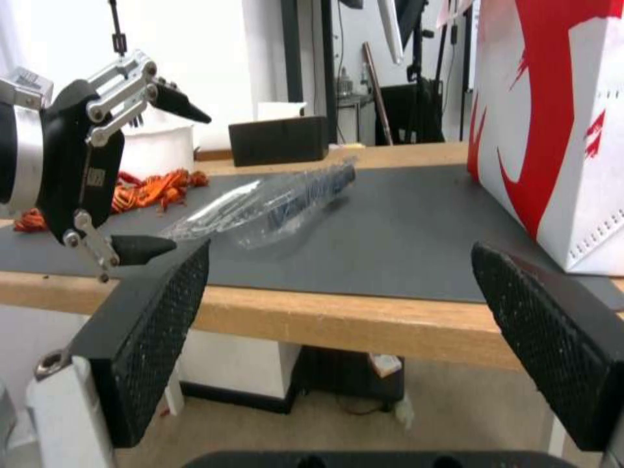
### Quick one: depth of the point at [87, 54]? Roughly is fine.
It's about 100cm away.

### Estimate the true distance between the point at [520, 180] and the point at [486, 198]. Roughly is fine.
The distance is about 11cm.

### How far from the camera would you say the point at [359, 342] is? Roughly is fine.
22cm, roughly.

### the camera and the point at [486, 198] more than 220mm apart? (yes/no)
yes

